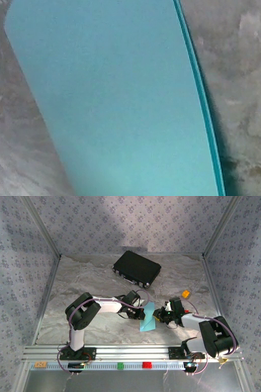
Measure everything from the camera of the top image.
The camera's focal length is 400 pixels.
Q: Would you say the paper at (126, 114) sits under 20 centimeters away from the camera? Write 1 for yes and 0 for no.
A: 1
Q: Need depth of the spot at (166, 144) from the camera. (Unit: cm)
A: Close to 9.9 centimeters.
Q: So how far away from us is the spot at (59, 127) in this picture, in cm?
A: Roughly 16.5 centimeters.
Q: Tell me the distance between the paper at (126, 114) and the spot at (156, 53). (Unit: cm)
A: I'd say 2.6 centimeters.
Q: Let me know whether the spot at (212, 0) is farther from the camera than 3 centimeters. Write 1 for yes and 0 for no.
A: 1
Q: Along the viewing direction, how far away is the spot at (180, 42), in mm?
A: About 85 millimeters.
